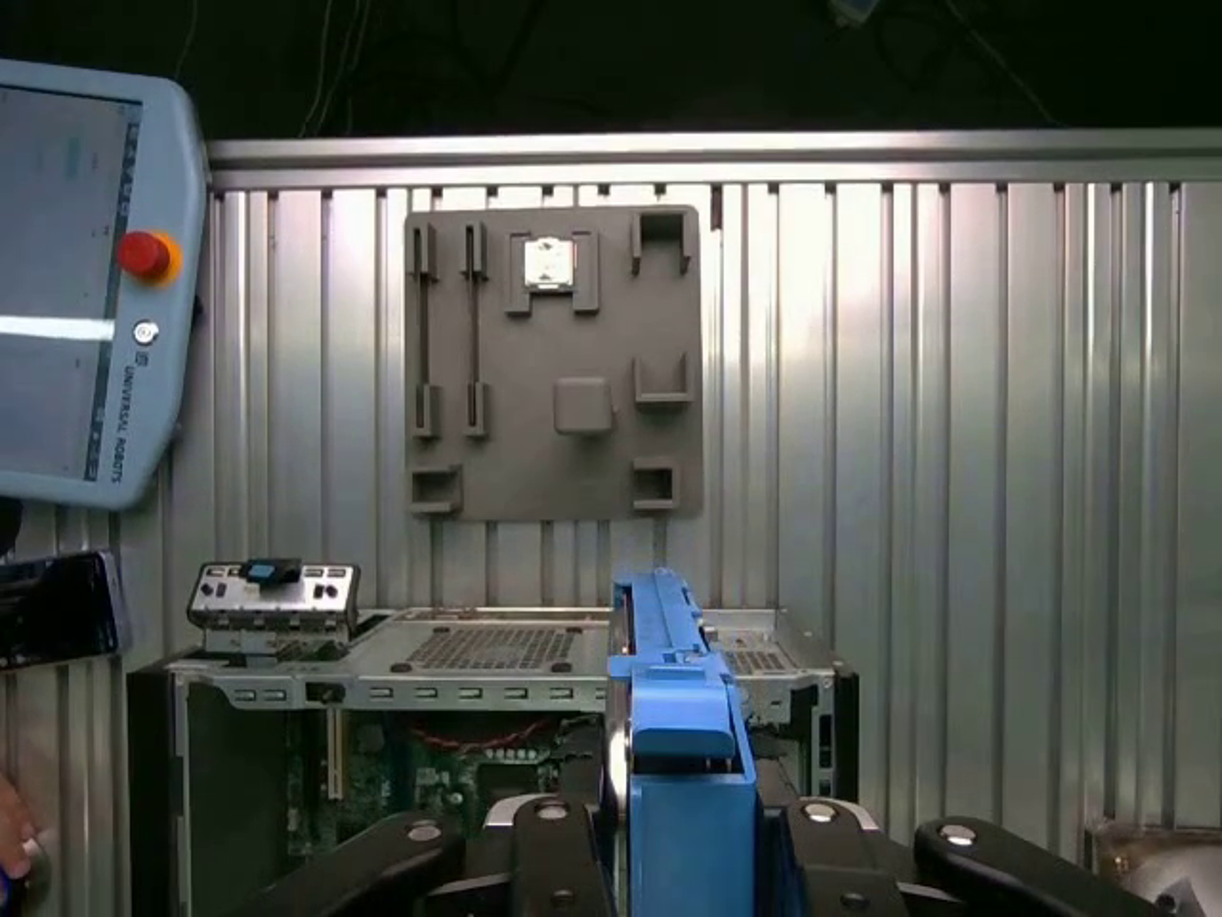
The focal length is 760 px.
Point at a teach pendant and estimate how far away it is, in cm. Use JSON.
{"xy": [88, 287], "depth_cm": 51.1}
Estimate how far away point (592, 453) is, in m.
0.529
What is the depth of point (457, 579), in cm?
53.6
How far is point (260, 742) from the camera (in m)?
0.487
